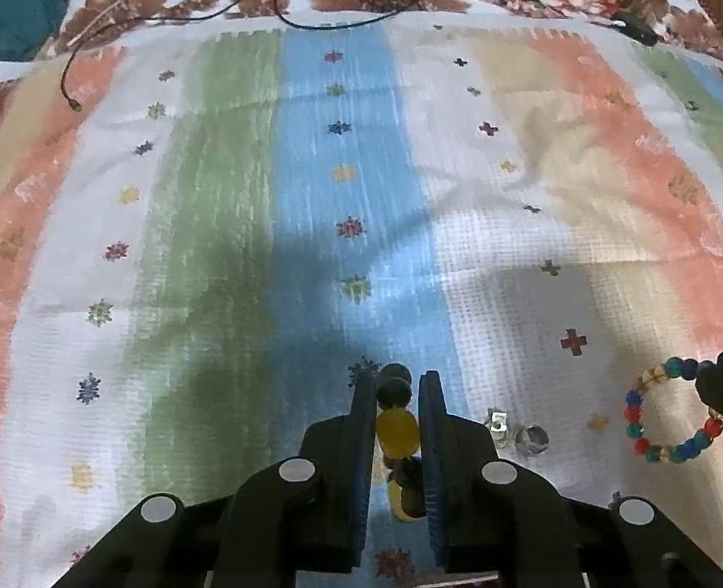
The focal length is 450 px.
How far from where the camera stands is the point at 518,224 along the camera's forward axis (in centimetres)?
31.7

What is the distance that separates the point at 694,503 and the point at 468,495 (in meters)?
0.257

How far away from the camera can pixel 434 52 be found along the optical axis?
44.8 centimetres

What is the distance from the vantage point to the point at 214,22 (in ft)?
1.603

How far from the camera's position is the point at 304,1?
1.693ft

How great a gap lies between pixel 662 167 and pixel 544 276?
219mm

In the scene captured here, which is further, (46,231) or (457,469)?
(46,231)

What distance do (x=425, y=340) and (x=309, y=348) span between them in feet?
0.236

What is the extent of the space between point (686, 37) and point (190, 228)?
0.846 m

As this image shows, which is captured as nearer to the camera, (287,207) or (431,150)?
(287,207)

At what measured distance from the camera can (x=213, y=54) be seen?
445 millimetres

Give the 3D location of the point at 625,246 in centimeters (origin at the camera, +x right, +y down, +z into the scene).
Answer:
(20.8, -3.7, 30.9)

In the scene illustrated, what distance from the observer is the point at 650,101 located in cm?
42.9

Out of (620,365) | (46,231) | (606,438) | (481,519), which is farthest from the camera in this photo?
(46,231)

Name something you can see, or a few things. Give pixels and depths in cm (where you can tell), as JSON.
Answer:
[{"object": "striped cloth", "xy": [214, 207], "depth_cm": 33.1}, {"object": "multicoloured bracelet", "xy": [665, 418]}]

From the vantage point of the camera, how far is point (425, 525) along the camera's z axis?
0.221 metres

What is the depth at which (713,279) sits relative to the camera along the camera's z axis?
0.970 ft

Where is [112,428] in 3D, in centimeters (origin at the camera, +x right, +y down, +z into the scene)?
(-15.6, 8.4, 23.8)
